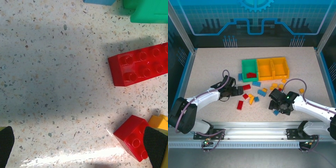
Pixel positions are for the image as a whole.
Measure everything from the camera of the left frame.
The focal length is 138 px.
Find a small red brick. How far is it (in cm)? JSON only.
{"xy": [133, 136], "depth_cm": 13.2}
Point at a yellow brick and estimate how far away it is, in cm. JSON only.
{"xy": [161, 123], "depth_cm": 14.7}
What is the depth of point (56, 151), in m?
0.133
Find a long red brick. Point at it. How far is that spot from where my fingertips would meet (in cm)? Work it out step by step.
Where the fingertips would meet: at (78, 134), depth ≈ 9.3 cm
Long red brick: at (142, 64), depth ≈ 13.4 cm
Forward = object depth - fingertip depth = 13.4 - 9.3 = 4.1 cm
Right of the fingertips ≈ 6.3 cm
Down from the fingertips ≈ -5.3 cm
Total distance = sqrt(forward^2 + right^2 + down^2) = sqrt(4.1^2 + 6.3^2 + (-5.3)^2) = 9.2 cm
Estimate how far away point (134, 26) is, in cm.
15.3
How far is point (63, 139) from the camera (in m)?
0.135
